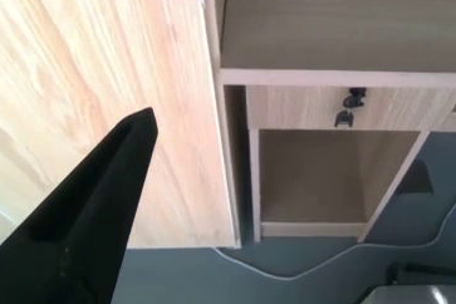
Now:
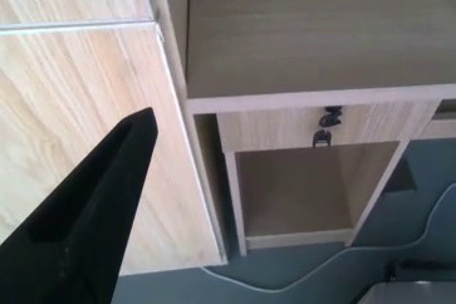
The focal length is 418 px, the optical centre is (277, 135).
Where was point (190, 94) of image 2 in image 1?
[223, 64]
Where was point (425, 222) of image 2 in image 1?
[439, 225]
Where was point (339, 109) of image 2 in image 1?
[363, 92]
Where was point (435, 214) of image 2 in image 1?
[450, 218]
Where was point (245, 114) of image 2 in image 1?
[273, 89]
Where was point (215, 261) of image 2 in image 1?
[229, 243]
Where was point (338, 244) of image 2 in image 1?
[351, 238]
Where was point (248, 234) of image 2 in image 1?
[263, 219]
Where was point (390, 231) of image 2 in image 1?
[403, 231]
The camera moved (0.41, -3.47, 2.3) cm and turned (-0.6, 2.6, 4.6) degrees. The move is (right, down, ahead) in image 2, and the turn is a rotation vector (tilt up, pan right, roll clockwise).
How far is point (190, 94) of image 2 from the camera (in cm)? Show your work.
In image 1: (223, 64)
Lens distortion: small
Corrected for the turn = (223, 64) rotated by (0.6, -2.6, -4.6) degrees = (198, 64)
Parallax in y = 64 - 94 = -30 px
Pixels from centre = 64 - 135 = -71 px
Depth = (focal length * move down - pixels from centre * move ahead) / parallax = (418 * (-3.47) - (-71) * 2.3) / (-30) = (-1450.46 - (-163.3)) / (-30) = -1287.16 / (-30) = 42.9 cm
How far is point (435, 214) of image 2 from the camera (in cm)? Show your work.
In image 1: (450, 218)
Lens distortion: small
Corrected for the turn = (450, 218) rotated by (0.6, -2.6, -4.6) degrees = (434, 199)
Parallax in y = 199 - 214 = -15 px
Pixels from centre = 199 - 135 = 64 px
Depth = (focal length * move down - pixels from centre * move ahead) / parallax = (418 * (-3.47) - 64 * 2.3) / (-15) = (-1450.46 - 147.2) / (-15) = -1597.66 / (-15) = 106.5 cm
